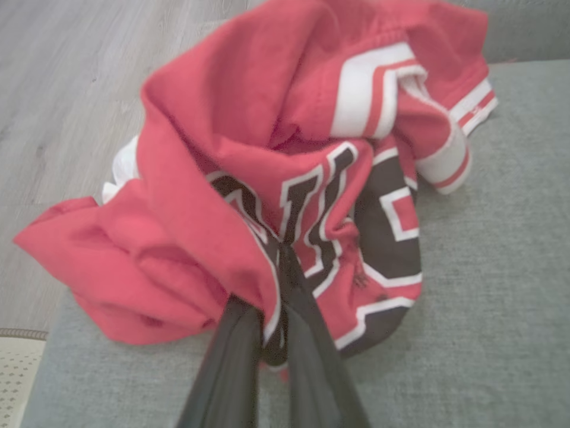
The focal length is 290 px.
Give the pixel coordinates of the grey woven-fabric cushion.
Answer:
(543, 238)

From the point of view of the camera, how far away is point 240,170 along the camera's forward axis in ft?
0.262

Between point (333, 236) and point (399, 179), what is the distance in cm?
2.6

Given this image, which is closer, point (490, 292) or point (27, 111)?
point (490, 292)

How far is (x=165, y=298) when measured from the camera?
105 millimetres

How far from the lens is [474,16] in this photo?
134mm

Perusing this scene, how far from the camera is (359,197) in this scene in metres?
0.092

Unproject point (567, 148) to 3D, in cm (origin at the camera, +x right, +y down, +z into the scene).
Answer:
(11.7, -2.7, 12.1)

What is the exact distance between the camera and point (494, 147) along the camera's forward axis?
127mm

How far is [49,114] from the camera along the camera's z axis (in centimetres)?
75.0

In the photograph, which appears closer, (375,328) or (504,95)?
(375,328)

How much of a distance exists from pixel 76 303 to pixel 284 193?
117 mm

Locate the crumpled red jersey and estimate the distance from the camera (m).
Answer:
(246, 149), 0.079 m

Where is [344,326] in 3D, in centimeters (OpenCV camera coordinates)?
(1.7, 3.3, 8.4)

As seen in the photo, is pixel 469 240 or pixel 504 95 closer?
pixel 469 240

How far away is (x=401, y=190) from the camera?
0.289 ft

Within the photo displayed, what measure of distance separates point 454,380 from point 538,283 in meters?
0.044

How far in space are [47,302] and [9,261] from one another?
15.6cm

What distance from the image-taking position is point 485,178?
0.392 ft
